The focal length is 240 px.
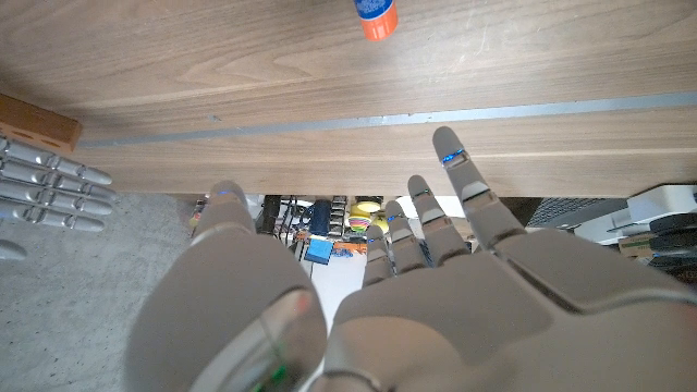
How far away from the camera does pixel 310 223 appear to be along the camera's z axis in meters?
0.78

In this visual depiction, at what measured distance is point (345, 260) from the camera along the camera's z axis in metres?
2.21

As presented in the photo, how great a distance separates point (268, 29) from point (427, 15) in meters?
0.13

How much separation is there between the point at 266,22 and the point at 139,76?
0.616ft

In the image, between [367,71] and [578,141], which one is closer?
[367,71]

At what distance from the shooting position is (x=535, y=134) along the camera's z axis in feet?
1.01

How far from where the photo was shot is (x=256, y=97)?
29.2cm

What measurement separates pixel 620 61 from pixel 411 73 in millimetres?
175

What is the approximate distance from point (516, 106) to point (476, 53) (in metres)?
0.09

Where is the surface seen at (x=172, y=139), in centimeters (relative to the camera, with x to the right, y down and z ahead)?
(-29.8, -10.6, 40.6)

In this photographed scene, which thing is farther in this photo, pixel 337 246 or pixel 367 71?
pixel 337 246

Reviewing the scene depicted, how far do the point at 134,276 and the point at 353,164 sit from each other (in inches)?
34.63

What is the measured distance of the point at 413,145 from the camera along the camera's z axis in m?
0.35

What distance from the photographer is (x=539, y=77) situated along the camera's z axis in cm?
23.1

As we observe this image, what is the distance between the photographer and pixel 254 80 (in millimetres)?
268

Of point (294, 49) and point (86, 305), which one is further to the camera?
point (86, 305)

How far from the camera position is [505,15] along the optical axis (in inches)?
7.23

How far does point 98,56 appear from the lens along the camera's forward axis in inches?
10.11

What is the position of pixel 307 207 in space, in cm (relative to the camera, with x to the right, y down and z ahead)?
(-14.1, -0.2, 80.9)

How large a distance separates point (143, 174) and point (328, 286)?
5.835ft

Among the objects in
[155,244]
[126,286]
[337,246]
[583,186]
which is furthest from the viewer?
[337,246]

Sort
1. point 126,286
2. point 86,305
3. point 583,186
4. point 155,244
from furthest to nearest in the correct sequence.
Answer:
point 155,244, point 126,286, point 86,305, point 583,186

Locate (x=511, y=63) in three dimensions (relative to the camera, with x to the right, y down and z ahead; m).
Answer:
(0.147, -0.121, 0.220)
